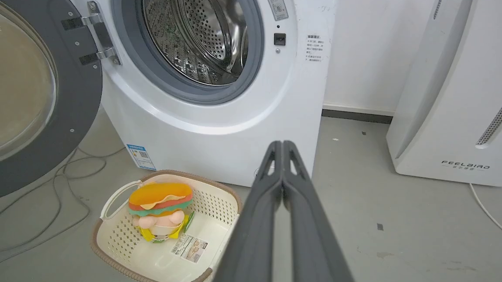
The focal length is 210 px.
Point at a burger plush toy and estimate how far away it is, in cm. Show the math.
Location: (159, 201)
Edge pixels: (160, 183), (160, 241)
Span in pixels = 241 − 183 = 58 px
Physical span ≈ 15.0 cm
Distance = focal length × physical span / span in pixels = 210 × 15.0 / 58 = 54.3 cm
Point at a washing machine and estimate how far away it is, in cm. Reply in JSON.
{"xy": [200, 53], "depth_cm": 83.1}
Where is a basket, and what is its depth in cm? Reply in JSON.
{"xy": [173, 264], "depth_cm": 52.6}
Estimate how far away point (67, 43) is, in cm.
41.5
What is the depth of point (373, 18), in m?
0.762
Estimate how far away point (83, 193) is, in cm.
70.9
